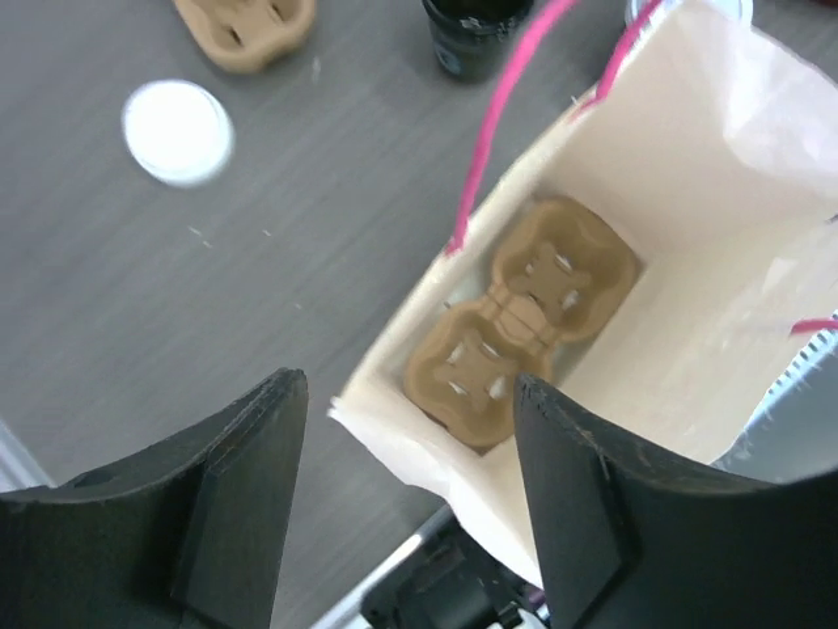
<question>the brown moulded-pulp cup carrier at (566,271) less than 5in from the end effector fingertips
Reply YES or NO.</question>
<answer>NO</answer>
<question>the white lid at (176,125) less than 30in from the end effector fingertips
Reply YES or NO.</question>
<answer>YES</answer>
